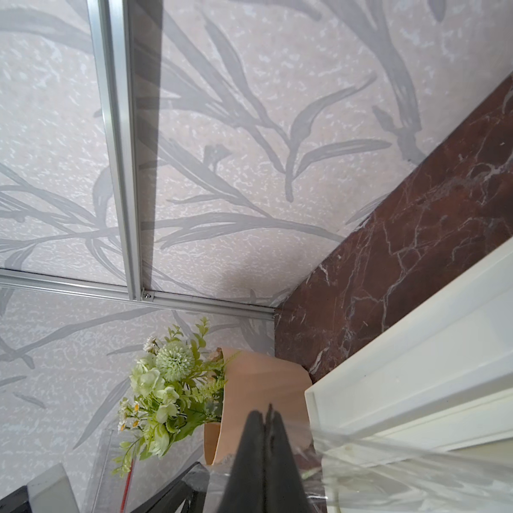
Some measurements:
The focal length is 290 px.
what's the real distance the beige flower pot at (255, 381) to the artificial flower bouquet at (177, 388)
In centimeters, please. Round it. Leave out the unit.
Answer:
13
